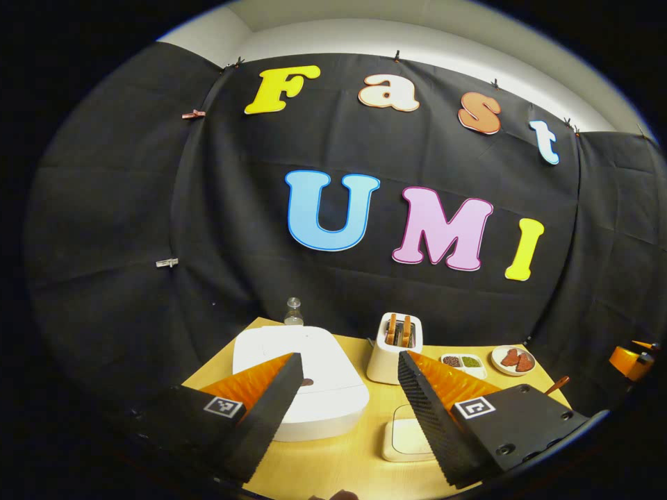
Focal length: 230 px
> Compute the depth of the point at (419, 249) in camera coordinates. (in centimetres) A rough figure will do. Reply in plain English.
Measured from the camera, the point at (419, 249) is 73 cm away.
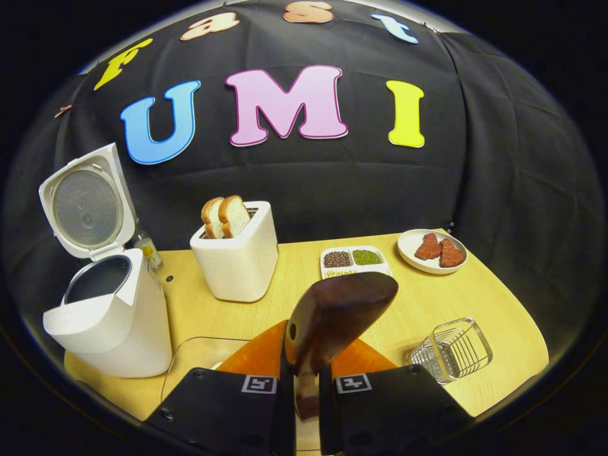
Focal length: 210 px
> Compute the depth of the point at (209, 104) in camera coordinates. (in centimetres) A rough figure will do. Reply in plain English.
Measured from the camera, the point at (209, 104) is 44 cm away.
